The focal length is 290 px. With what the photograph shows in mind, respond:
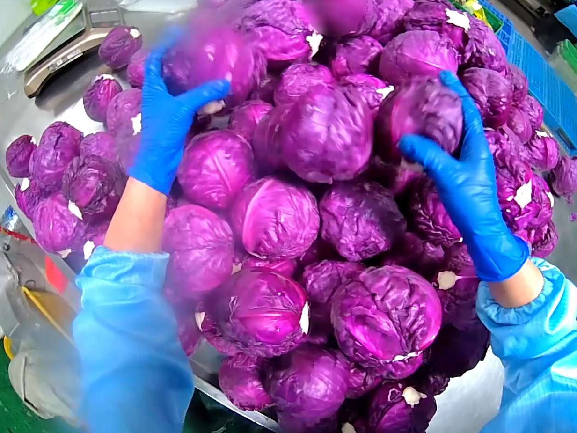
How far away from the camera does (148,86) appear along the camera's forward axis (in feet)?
0.89

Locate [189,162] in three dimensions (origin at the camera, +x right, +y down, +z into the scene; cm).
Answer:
(-12.6, -6.9, 34.7)

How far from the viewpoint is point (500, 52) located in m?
0.35

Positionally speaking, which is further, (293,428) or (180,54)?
(293,428)

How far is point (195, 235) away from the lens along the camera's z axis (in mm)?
332

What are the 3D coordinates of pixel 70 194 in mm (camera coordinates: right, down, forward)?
(-333, -39, 348)

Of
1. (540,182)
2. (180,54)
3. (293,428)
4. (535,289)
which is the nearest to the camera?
(535,289)

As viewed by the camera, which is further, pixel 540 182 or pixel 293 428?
pixel 540 182

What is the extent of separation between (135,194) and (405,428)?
462 mm

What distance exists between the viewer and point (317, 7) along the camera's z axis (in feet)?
1.19

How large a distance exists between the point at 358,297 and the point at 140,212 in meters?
0.24

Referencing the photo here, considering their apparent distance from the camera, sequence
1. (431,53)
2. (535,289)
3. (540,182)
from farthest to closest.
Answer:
(540,182)
(431,53)
(535,289)

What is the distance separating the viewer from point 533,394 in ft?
0.54

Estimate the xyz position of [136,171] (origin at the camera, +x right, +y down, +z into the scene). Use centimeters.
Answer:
(-16.3, -5.0, 27.8)

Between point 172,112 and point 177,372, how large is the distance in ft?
0.91

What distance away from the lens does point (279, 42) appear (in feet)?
1.22

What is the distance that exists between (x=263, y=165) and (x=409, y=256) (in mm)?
235

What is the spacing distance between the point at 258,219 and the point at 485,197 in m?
0.24

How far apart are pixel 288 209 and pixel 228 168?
0.306 feet

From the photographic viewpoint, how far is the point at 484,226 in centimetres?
20.9

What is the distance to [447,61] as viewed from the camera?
1.018 feet

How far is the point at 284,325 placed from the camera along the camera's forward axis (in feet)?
1.00

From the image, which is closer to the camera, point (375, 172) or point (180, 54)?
point (180, 54)
